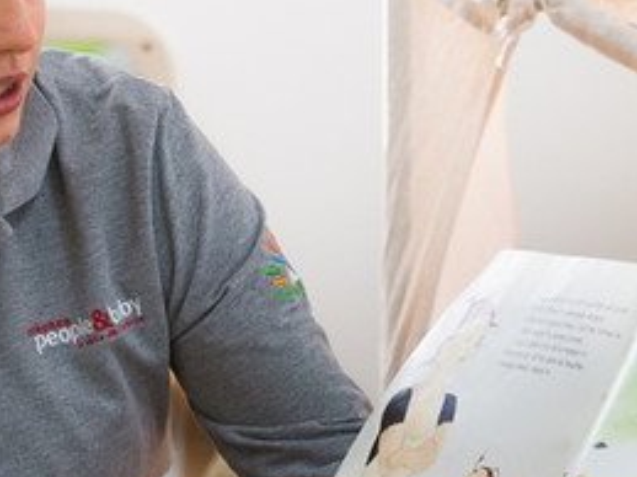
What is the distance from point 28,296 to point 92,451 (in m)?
0.12

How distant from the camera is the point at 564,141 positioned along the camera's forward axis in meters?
3.52

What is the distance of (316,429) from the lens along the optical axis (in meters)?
1.96

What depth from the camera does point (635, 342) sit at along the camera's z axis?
1.81 m

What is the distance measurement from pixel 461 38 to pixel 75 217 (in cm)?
79

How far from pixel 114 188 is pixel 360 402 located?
23 cm

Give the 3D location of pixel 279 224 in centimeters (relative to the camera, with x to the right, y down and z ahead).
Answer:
(-5, -2, 356)

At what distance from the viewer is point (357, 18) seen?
11.6 ft

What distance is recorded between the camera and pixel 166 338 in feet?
6.44

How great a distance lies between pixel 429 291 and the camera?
2.63 meters

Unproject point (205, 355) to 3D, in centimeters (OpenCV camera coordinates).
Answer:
(-8, 8, 196)

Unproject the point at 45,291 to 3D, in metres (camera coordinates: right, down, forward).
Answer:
(-0.19, 0.04, 1.93)

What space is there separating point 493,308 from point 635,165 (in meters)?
1.64

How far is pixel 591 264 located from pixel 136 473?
0.35 meters

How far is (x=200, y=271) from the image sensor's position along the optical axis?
194 cm

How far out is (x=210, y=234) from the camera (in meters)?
1.94

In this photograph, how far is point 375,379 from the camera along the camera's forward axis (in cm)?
354
